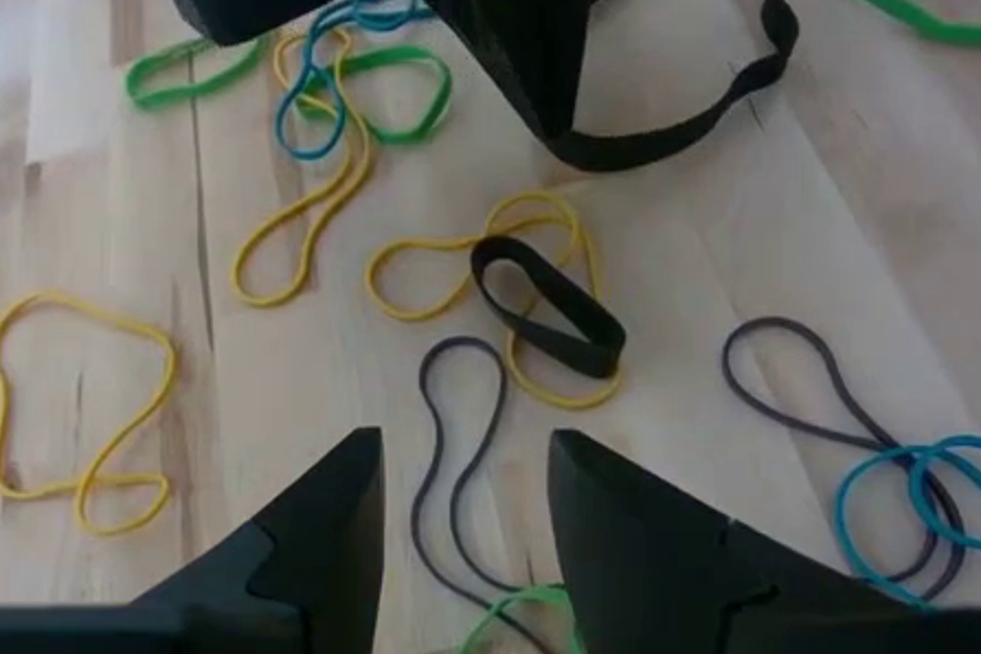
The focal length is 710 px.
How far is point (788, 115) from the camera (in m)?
0.245
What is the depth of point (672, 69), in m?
0.264
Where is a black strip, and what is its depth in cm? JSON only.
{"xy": [589, 354], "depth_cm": 21.2}
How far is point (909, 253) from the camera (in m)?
0.216
